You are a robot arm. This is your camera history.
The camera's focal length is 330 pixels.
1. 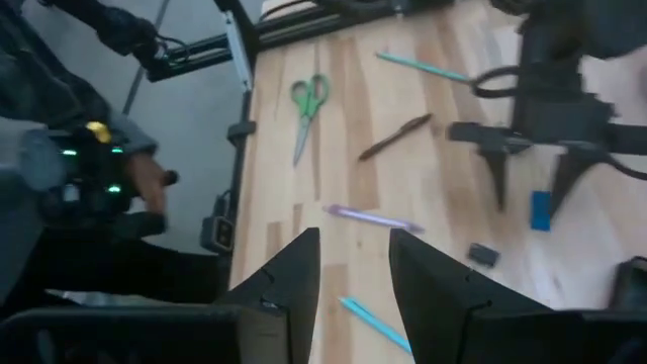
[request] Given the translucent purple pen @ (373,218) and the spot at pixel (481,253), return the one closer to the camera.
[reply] the spot at pixel (481,253)
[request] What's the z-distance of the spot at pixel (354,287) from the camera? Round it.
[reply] ~43cm
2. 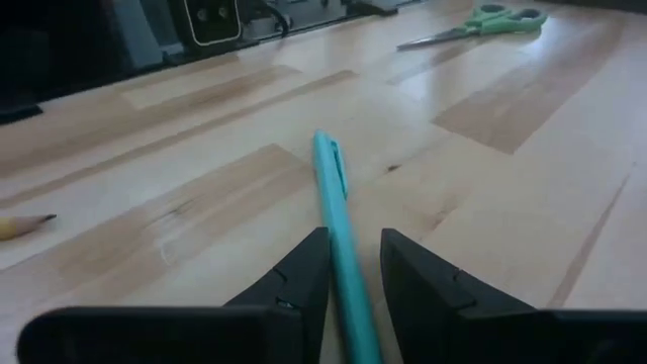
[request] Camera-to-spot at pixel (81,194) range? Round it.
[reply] ~12cm
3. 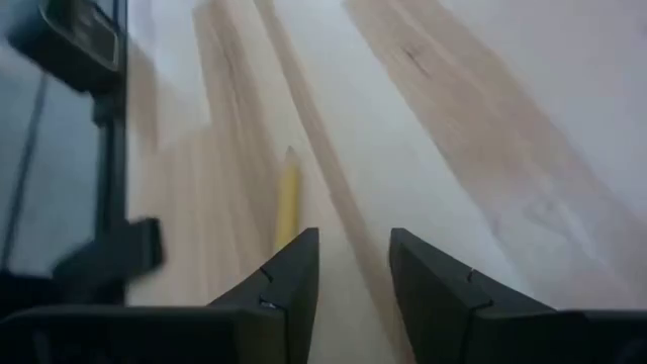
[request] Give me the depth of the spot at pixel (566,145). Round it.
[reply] ~11cm
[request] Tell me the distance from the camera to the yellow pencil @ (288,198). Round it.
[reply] ~13cm
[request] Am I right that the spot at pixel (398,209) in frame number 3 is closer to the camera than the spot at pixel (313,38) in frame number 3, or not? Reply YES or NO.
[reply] YES
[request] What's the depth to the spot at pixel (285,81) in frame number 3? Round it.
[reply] ~16cm
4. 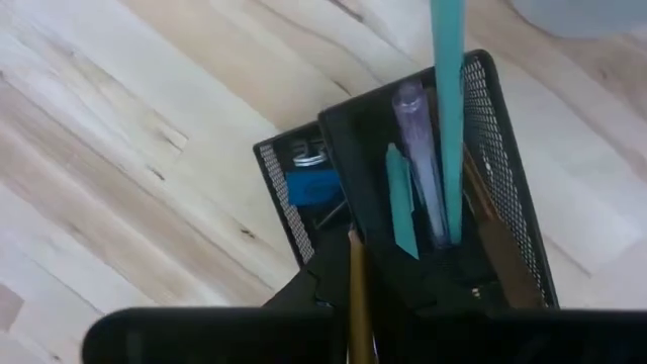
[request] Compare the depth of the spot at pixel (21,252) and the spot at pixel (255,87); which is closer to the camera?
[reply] the spot at pixel (255,87)
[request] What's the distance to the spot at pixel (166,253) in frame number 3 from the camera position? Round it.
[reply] ~14cm
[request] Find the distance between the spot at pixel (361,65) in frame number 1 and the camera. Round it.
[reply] ~61cm
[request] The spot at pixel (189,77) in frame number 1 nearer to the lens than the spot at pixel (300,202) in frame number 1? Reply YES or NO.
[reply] NO
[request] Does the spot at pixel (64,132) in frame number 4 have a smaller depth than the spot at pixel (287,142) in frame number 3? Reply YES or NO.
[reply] NO
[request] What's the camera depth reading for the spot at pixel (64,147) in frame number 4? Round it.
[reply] ~23cm
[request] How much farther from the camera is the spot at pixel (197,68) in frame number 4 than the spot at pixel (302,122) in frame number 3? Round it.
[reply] 5cm
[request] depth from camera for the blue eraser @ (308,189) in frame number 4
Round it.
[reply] ~19cm
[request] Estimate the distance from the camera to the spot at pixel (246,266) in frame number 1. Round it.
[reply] ~49cm
